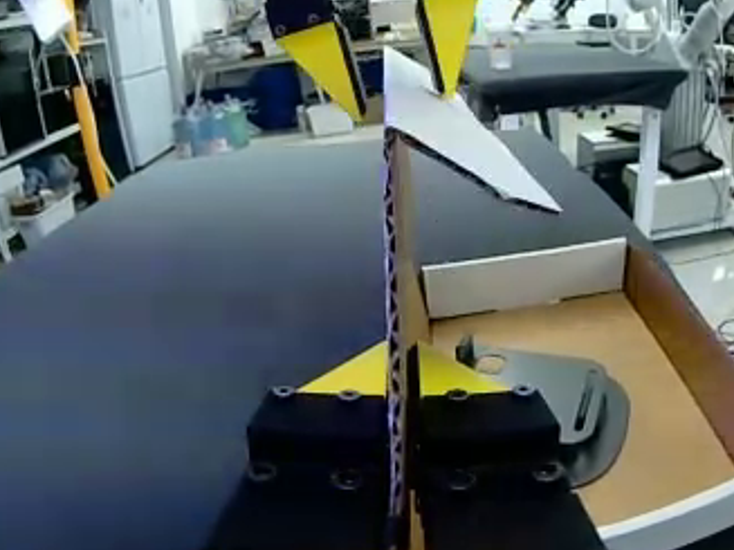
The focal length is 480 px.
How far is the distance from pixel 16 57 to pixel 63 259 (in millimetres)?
3110

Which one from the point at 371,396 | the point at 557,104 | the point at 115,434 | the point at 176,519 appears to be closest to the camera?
the point at 371,396

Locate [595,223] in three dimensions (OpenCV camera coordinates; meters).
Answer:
(0.203, -0.040, 0.386)

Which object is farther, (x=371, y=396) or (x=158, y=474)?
(x=158, y=474)

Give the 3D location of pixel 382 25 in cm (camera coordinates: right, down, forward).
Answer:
(12.7, -240.7, 415.5)

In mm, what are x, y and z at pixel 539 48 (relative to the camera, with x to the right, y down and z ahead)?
(746, -958, 1774)

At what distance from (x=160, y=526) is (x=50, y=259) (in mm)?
410

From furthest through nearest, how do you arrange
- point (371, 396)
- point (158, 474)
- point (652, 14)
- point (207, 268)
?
point (652, 14) > point (207, 268) > point (158, 474) > point (371, 396)

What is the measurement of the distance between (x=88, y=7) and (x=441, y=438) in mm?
4464

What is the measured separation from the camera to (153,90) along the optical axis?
3891 millimetres

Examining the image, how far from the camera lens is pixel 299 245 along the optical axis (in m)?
0.432

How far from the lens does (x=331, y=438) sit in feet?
0.262

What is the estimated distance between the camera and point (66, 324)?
13.70 inches

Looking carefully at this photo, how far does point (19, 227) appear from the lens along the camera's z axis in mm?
2419

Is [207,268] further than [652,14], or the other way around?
[652,14]

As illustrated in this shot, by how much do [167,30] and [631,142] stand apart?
4.263 meters

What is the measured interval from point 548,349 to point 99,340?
31.4 cm

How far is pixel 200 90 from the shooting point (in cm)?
432.5

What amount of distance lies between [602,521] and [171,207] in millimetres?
571

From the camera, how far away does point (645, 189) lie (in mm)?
1408

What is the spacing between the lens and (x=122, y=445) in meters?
0.233

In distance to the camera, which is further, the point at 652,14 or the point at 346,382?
the point at 652,14

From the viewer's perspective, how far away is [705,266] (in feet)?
4.899
